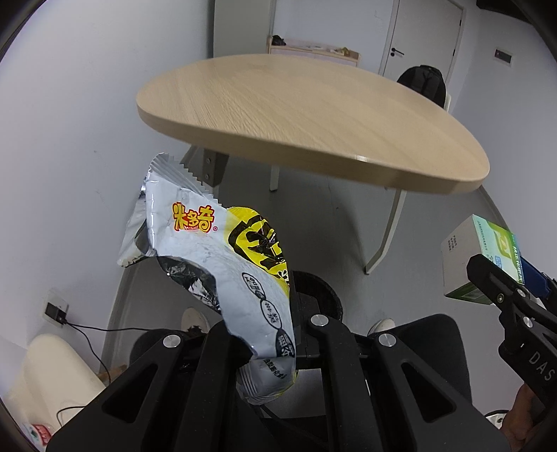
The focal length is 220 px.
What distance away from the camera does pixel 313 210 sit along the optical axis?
1151 mm

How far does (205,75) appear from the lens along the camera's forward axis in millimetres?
340

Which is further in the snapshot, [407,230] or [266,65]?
[407,230]

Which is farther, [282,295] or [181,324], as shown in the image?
[181,324]

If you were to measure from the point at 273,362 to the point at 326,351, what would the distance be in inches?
0.77

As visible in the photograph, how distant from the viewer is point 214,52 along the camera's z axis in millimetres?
1140

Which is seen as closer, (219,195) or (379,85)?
(379,85)

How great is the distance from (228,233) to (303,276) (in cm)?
56.2

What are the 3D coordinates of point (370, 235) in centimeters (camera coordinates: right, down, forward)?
(48.7, 4.9, 107.9)

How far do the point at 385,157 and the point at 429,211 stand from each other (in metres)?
1.481

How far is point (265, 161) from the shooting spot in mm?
175

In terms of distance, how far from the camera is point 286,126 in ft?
0.599

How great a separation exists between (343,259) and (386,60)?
7.719ft

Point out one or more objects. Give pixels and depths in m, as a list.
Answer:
- wrapper (223, 257): 0.082 m

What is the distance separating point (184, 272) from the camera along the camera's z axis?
77 mm

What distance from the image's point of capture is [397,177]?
164 mm

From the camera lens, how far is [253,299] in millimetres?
76

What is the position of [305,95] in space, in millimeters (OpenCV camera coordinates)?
(37, -181, 260)
